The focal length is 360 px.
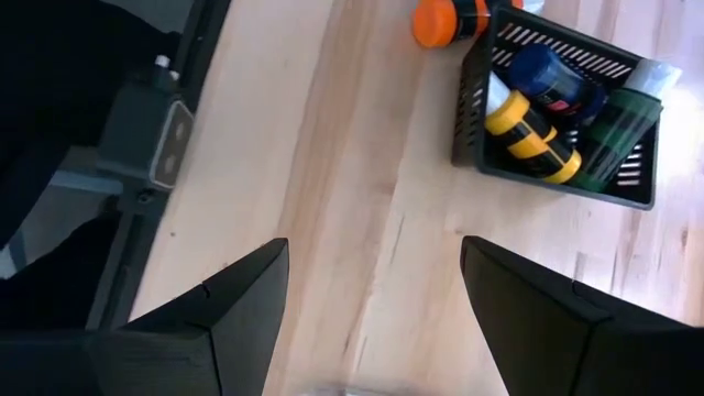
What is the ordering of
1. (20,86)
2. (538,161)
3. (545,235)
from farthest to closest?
(545,235) → (538,161) → (20,86)

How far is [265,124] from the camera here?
23.3 cm

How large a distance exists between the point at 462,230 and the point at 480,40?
13.6cm

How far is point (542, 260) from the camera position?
0.961ft

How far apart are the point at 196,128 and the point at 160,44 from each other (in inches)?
2.14

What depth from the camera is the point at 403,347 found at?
10.01 inches

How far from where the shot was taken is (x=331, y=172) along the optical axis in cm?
24.4

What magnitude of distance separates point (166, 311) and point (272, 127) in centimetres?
18.5

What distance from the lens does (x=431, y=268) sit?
26.3cm

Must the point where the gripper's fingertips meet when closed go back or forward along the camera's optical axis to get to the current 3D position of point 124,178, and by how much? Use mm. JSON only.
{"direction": "forward", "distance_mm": 58}

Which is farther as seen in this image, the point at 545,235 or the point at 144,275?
the point at 545,235

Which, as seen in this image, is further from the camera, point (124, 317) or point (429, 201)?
point (429, 201)

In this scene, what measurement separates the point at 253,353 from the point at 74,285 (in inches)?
7.11

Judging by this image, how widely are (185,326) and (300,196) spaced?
0.181 m

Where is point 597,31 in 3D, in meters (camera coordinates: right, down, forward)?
(0.226, -0.152, 0.323)

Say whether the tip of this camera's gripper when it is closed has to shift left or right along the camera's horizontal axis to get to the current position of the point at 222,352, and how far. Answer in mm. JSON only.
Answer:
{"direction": "left", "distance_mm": 33}

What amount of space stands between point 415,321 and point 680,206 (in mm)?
298

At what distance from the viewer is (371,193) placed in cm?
25.2

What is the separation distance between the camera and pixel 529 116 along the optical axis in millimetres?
250

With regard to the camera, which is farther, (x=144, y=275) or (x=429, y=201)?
(x=429, y=201)

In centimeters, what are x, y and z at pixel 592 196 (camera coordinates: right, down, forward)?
(16.7, -0.1, 24.5)

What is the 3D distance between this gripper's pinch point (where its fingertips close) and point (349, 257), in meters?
0.139

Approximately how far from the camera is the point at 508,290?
8.7cm

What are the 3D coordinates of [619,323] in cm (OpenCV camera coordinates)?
(4.5, 2.1, 6.0)

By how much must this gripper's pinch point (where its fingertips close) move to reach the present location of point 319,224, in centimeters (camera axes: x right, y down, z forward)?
(-3.1, 0.0, 13.1)

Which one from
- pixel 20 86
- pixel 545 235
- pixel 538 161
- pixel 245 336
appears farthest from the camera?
pixel 545 235

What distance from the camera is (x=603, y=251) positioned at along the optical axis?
313mm
